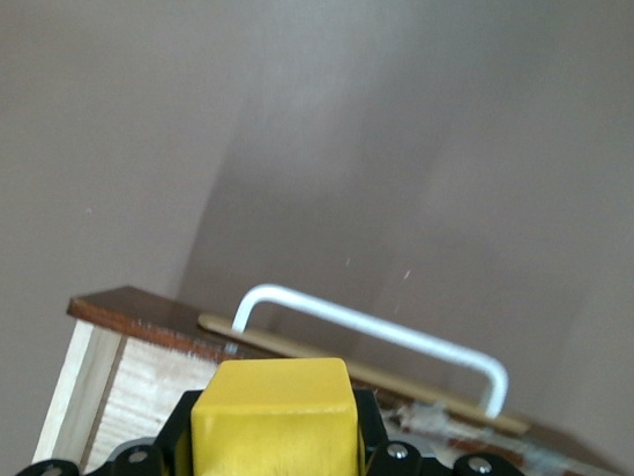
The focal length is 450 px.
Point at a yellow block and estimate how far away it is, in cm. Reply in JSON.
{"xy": [275, 422], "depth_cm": 12.2}
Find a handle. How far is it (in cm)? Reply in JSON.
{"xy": [495, 395], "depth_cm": 26.2}
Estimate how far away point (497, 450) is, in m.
0.227
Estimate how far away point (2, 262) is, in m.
0.400
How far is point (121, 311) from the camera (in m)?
0.225
